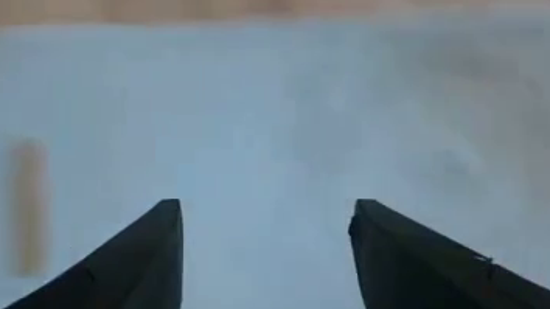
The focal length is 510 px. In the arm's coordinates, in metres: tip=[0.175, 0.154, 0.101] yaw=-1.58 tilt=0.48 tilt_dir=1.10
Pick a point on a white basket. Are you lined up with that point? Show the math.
White basket: pixel (314, 146)
Spot straight below the gripper: (365, 144)
Gap right in the picture: about -0.021 m
Gap up in the picture: about -0.003 m
Picture right, in the arm's axes = (cos(yaw), sin(yaw)) = (cos(-1.58), sin(-1.58)) = (-0.009, -1.000)
Picture up, in the arm's axes = (-sin(yaw), cos(yaw)) = (1.000, -0.009)
Move = gap right * picture right + gap up * picture up = -0.021 * (-0.009, -1.000) + (-0.003) * (1.000, -0.009) = (-0.003, 0.021) m
Goal = tip + move = (0.175, 0.154) + (-0.003, 0.021) = (0.172, 0.175) m
Distance to move = sqrt((-0.003)^2 + 0.021^2) = 0.021 m
Lined up (within 0.02 m)? 0.021 >= 0.02, so no
